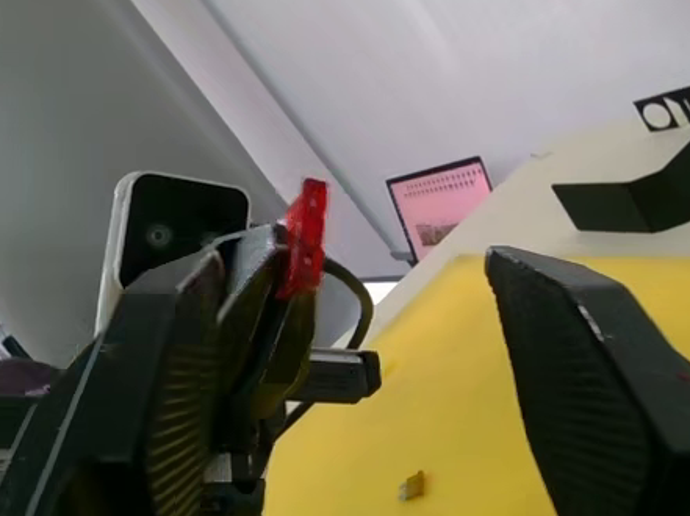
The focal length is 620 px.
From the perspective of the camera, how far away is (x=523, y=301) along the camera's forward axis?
92 millimetres

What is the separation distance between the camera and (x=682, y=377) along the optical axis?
67 millimetres

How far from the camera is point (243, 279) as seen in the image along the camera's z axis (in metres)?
0.105

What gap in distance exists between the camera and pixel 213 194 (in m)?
0.210

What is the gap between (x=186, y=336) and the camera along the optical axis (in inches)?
2.93

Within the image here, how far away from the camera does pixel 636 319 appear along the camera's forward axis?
7.4cm

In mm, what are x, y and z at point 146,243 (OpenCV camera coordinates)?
(-66, -5, 200)

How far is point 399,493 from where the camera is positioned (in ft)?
1.443

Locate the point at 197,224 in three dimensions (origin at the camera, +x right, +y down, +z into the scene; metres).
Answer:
(-0.050, -0.011, 0.208)

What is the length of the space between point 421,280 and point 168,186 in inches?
23.05

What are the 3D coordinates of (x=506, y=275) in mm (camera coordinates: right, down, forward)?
(25, 3, 100)

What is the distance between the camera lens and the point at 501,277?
0.334 feet

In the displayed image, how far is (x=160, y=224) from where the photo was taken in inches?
7.96
